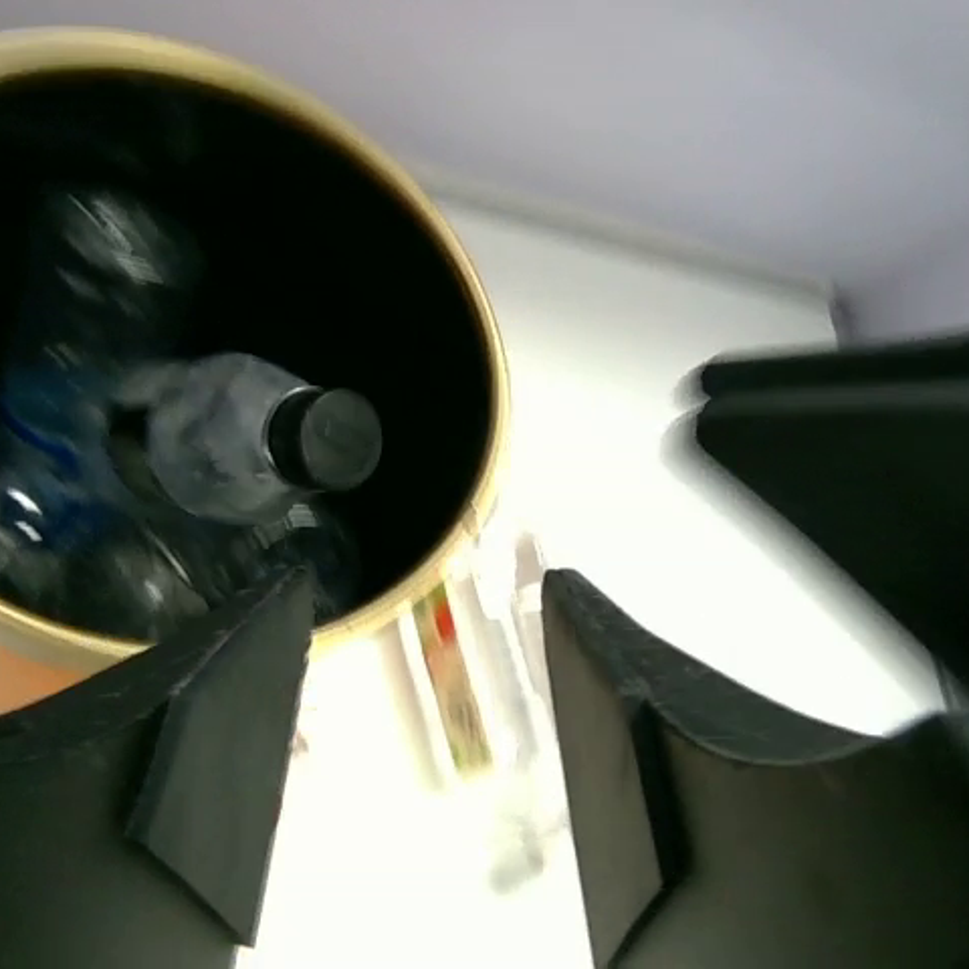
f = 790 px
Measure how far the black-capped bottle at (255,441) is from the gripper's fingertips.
0.135 metres
